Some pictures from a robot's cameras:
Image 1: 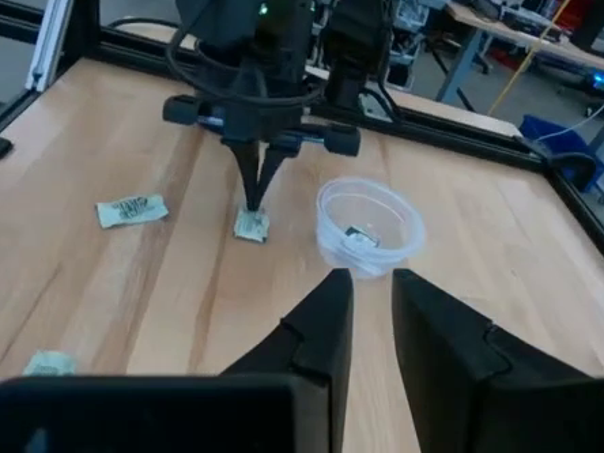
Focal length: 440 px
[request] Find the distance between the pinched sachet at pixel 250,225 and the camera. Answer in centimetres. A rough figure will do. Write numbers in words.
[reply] Forty-two centimetres
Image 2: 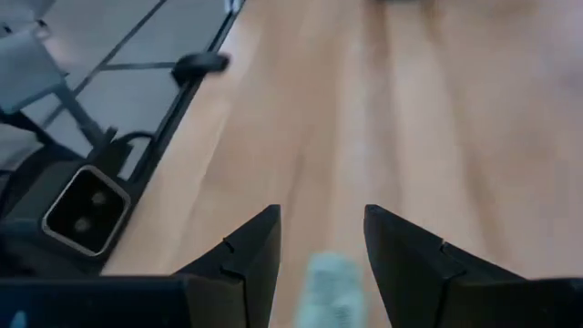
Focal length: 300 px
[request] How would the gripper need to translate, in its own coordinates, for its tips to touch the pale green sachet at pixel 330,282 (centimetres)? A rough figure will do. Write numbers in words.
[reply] Right one centimetre / down six centimetres / forward three centimetres
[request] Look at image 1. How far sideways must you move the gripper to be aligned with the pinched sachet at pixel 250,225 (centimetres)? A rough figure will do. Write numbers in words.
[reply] Left eight centimetres
